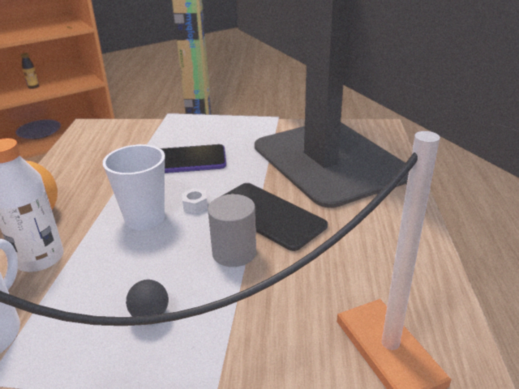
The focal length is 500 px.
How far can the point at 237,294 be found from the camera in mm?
345

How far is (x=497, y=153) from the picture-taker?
1.580 feet

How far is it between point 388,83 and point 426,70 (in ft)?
0.212

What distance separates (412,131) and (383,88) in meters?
1.678

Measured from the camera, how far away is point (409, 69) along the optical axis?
0.556m

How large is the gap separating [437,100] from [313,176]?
22.5 cm

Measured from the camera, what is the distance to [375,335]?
1.522ft

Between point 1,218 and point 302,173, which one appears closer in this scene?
point 1,218

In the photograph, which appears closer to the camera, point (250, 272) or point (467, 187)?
point (250, 272)

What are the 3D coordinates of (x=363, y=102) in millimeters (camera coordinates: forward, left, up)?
(2473, -516, 456)

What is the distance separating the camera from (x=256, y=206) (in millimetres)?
656

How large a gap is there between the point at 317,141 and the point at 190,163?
0.193 m

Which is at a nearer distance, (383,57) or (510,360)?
(383,57)

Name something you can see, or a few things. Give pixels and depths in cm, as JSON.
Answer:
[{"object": "cup", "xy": [138, 186], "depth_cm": 58.8}, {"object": "bottle", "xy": [26, 211], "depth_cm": 53.2}]

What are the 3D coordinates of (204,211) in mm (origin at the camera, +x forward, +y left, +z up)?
(664, 73, -22)

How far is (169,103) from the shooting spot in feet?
8.283

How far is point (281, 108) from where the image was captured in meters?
2.440

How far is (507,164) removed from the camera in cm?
47.5
